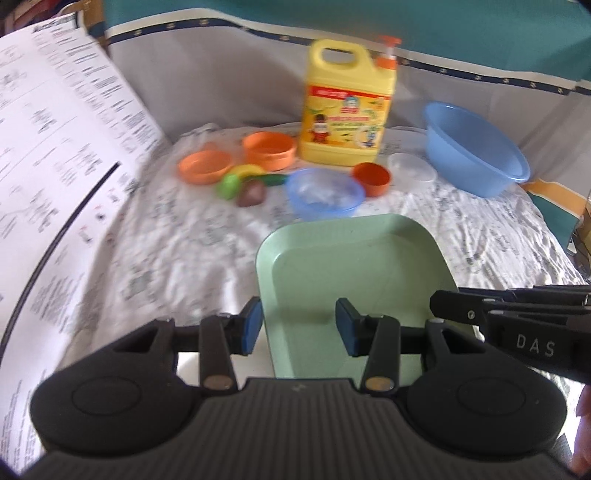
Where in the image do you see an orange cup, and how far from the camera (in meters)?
(371, 179), 0.444 meters

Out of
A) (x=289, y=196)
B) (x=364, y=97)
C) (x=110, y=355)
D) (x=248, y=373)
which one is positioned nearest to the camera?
(x=110, y=355)

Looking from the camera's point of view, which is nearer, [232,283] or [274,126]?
[232,283]

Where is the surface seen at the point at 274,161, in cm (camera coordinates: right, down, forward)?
(-3.9, -12.6, 44.3)

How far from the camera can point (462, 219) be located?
0.422 meters

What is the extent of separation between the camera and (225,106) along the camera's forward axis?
0.563 meters

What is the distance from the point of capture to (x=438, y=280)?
7.00 inches

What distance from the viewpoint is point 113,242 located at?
14.04 inches

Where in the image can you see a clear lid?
[412, 166]

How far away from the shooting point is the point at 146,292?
0.937ft

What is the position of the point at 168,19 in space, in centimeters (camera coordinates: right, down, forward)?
(-28.7, -48.5, 41.4)

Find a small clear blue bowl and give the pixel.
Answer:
[325,194]

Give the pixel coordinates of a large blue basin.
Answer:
[477, 148]

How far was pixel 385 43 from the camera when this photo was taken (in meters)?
0.355

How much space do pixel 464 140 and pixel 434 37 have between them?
0.909 ft

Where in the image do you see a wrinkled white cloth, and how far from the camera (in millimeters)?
(499, 229), 411 millimeters

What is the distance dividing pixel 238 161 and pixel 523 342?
1.547 feet

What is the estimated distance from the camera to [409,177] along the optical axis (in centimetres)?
42.0

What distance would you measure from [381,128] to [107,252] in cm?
49.8

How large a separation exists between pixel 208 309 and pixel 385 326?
0.228 metres

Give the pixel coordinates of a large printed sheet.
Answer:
(55, 148)

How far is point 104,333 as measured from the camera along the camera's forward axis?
0.798 feet

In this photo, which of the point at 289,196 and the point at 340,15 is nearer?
the point at 289,196
